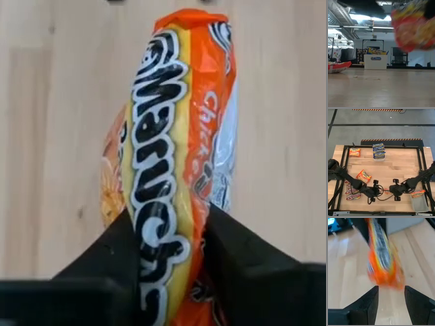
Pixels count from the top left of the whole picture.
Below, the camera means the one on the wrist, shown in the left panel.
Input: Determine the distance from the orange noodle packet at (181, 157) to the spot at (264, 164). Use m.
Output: 0.167 m.
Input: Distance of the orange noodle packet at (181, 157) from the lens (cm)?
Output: 7.6 cm.
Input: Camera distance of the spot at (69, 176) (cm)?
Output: 21.2 cm.
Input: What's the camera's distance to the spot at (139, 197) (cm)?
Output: 7.5 cm.
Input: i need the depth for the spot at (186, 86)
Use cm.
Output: 8.4 cm.
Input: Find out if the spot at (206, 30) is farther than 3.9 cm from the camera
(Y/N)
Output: Y.
